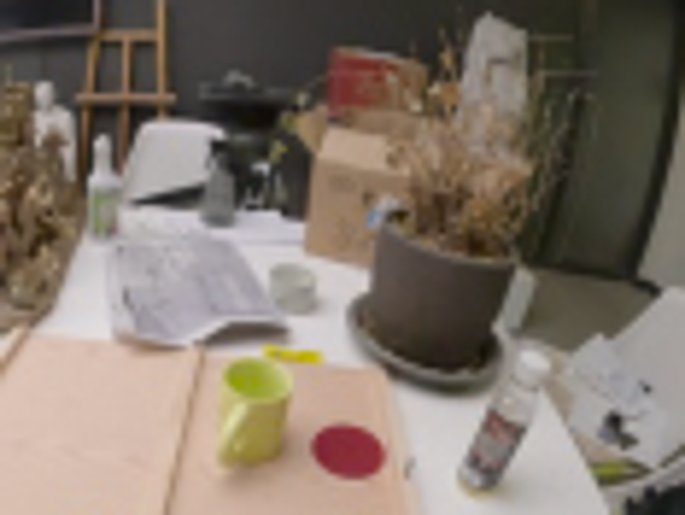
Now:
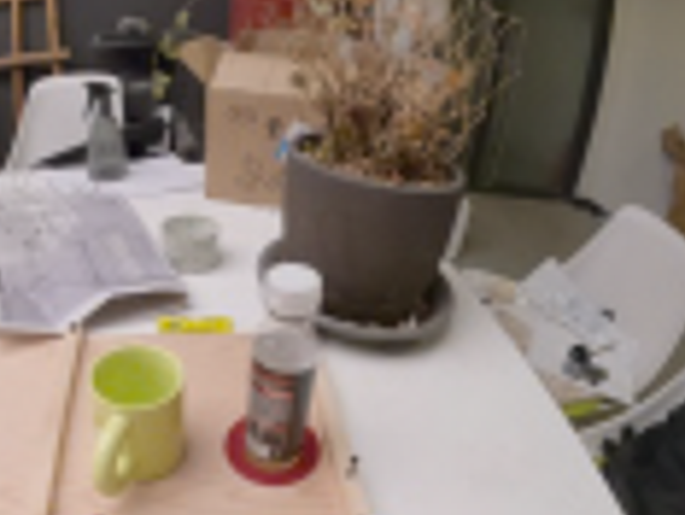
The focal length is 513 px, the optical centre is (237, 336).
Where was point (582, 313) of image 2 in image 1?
[622, 385]
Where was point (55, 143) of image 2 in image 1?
[161, 183]
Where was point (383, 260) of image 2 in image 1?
[447, 317]
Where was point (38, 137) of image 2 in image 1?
[144, 175]
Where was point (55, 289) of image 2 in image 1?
[178, 312]
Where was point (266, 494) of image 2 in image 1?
[340, 484]
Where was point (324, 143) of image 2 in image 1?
[409, 218]
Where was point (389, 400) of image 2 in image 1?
[441, 429]
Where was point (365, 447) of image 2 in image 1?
[419, 461]
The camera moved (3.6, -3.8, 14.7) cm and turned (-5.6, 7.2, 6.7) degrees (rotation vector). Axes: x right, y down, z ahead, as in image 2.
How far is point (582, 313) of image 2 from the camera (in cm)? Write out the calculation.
Match in image 1: (622, 385)
Lens distortion: too large to triangulate
Depth by eye ≈ 118.8 cm
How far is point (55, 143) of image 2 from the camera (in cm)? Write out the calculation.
Match in image 1: (161, 183)
Lens distortion: too large to triangulate
Depth by eye ≈ 174.9 cm
